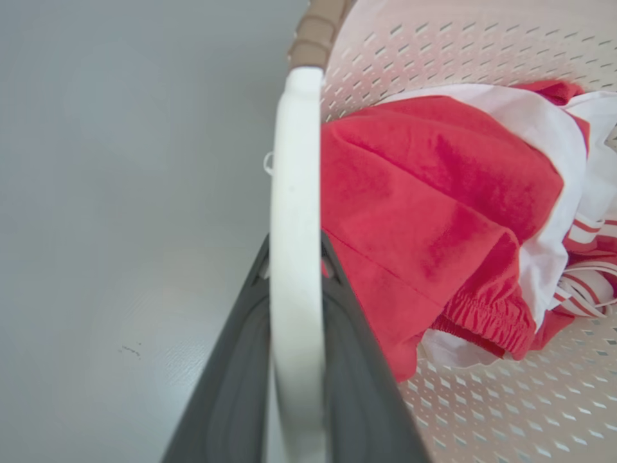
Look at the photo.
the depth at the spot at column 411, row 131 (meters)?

0.155 meters from the camera.

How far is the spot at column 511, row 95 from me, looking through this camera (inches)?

Estimated at 7.3 inches.

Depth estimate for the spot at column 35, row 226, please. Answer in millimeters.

Roughly 184 millimeters from the viewpoint.

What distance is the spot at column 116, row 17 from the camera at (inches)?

7.3 inches.

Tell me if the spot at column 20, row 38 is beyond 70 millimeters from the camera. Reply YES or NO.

YES

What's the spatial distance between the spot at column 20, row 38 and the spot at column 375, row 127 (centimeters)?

It comes to 22.7 centimeters.

